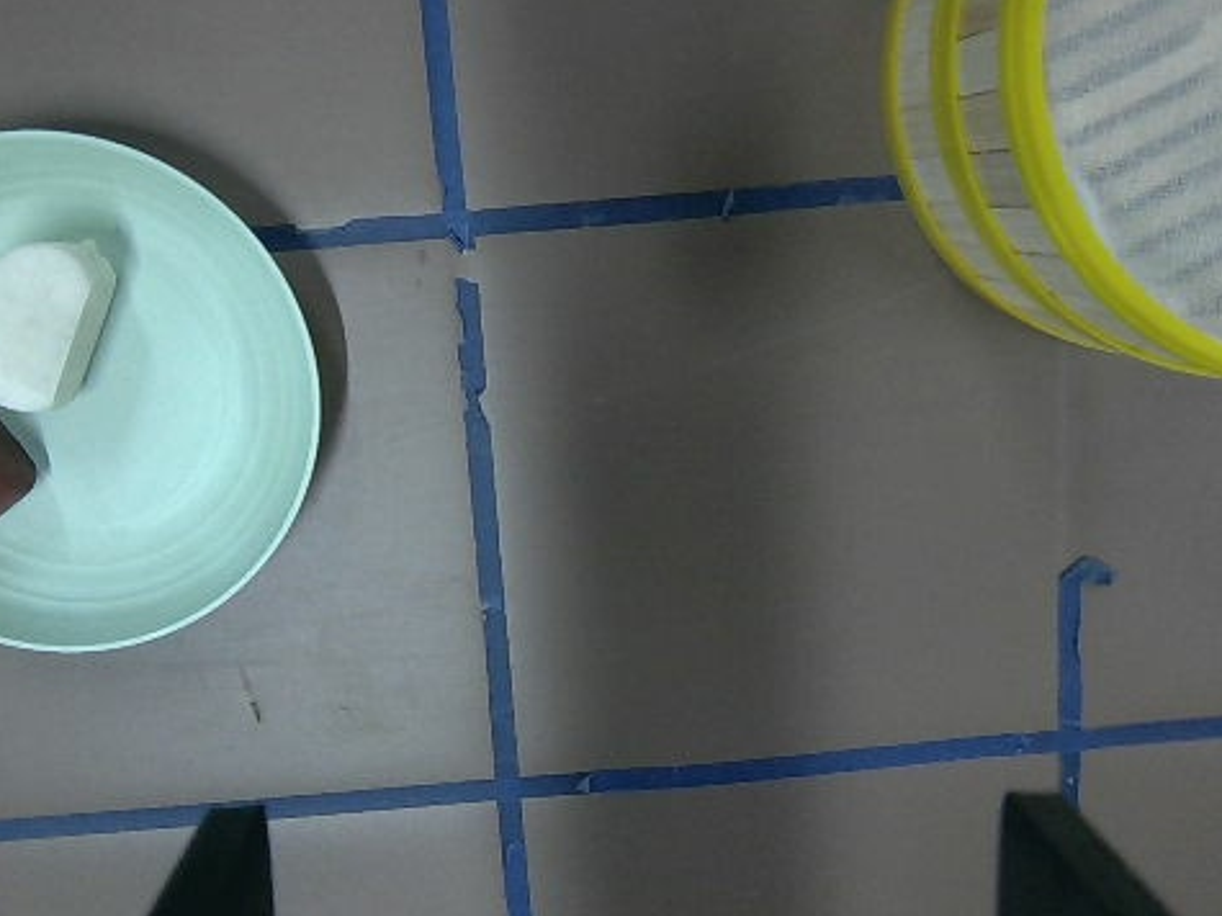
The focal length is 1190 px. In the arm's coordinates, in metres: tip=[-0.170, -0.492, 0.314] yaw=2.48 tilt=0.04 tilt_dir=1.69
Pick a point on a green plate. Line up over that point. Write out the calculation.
Green plate: at (176, 464)
Where the gripper would land: (549, 435)
Error right in the image ≈ -0.150 m
Error up in the image ≈ -0.007 m
Image right, in the arm's axes = (cos(yaw), sin(yaw)) = (cos(2.48), sin(2.48)) = (-0.789, 0.614)
Image up, in the arm's axes = (-sin(yaw), cos(yaw)) = (-0.614, -0.789)
Move = error right × image right + error up × image up = -0.150 × (-0.789, 0.614) + (-0.007) × (-0.614, -0.789) = (0.123, -0.087) m
Target = tip + move = (-0.170, -0.492) + (0.123, -0.087) = (-0.047, -0.579) m
Length of the move = √(0.123² + (-0.087)²) = 0.151 m
Lined up before the move (within 0.02 m)? 0.151 ≥ 0.02, so no
